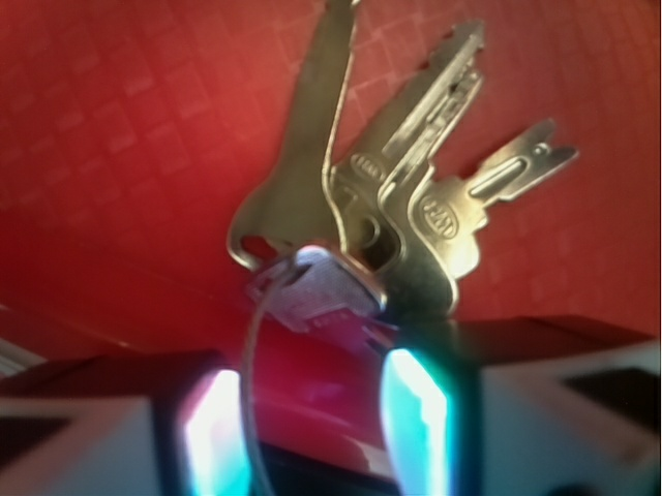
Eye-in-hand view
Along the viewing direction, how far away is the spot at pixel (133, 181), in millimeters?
About 67 mm from the camera.

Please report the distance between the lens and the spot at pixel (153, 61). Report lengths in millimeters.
It's about 62 mm away.

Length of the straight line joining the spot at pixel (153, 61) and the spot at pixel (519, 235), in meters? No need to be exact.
0.08 m

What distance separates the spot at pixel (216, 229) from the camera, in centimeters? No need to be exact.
7 cm, roughly.

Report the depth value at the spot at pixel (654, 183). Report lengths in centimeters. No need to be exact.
7 cm, roughly.

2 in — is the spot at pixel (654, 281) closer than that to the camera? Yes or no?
no

